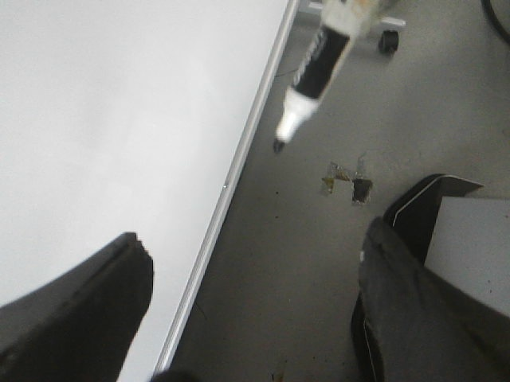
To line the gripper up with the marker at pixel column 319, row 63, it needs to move 2.7 centimeters right.
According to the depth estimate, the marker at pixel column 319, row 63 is 15.6 centimeters from the camera.
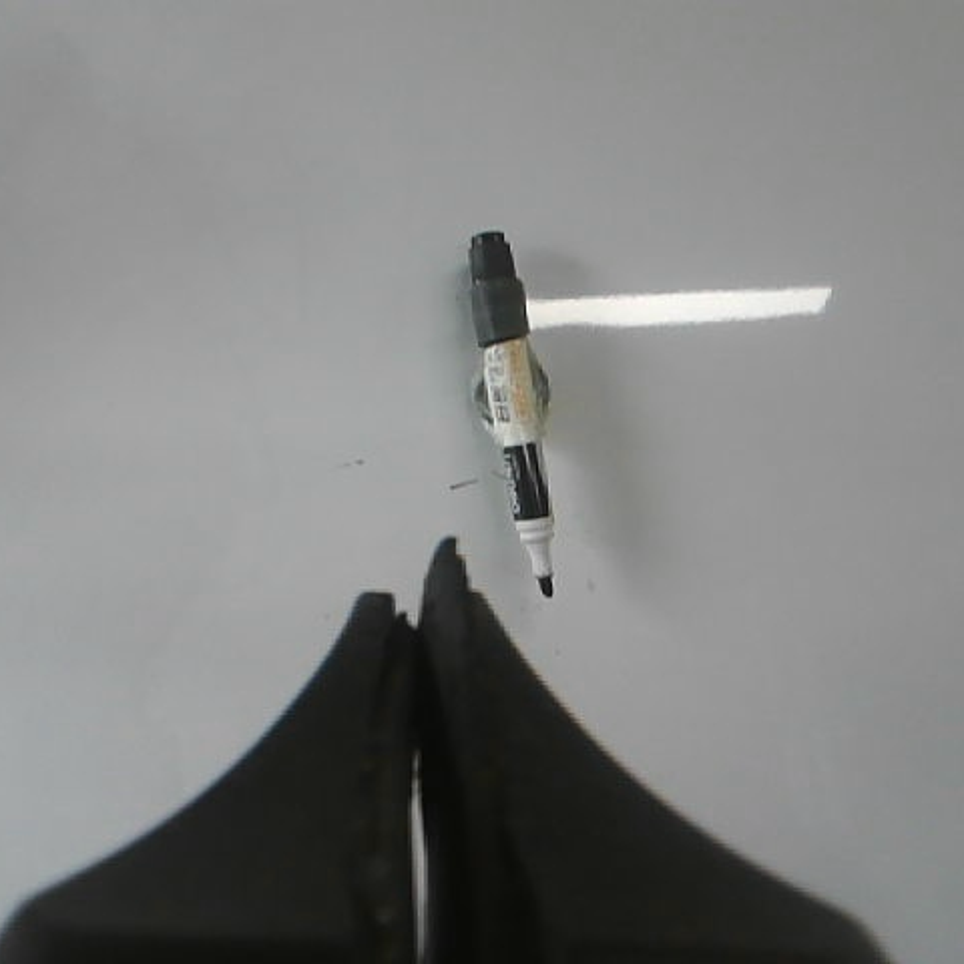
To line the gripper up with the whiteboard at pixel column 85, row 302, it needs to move 12.6 centimeters left.
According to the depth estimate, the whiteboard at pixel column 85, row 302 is 38.0 centimeters from the camera.
